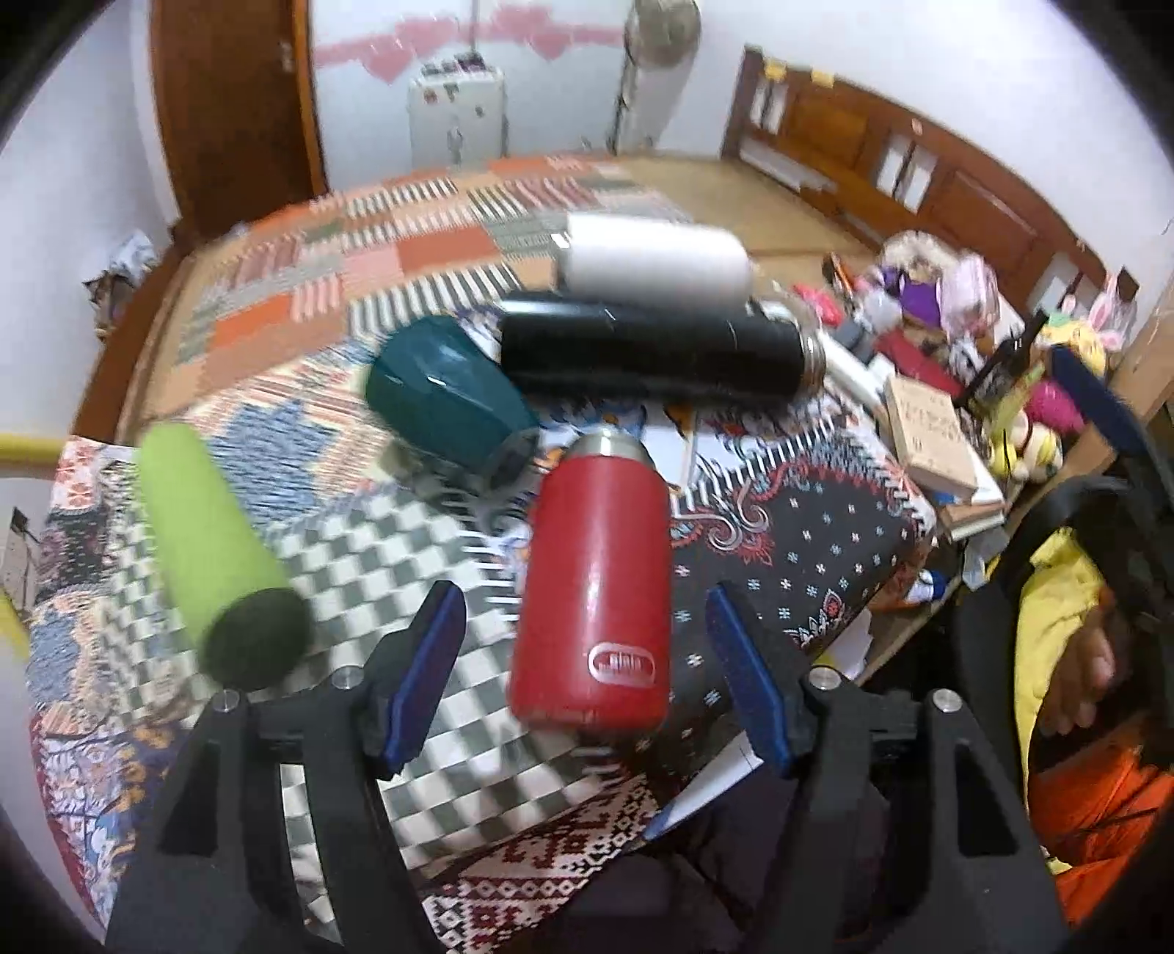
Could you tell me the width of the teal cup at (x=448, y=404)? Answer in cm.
6cm
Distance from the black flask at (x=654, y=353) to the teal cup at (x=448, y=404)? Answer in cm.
12cm
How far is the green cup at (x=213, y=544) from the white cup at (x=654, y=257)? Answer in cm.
30cm
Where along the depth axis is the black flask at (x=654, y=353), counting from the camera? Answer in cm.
25cm
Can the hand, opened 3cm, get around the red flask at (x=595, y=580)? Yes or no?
no
